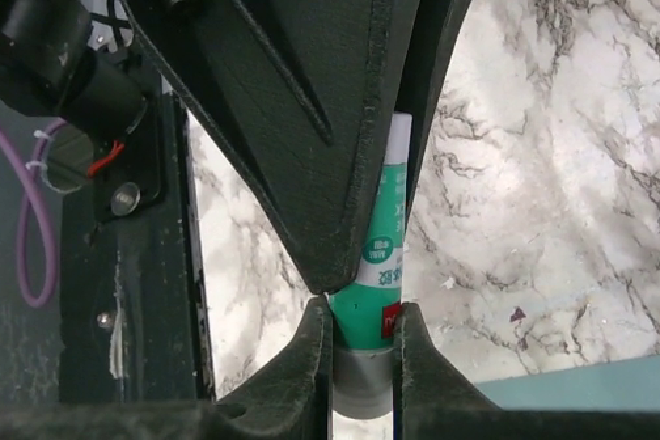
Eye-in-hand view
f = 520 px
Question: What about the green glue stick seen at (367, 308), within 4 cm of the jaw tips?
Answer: yes

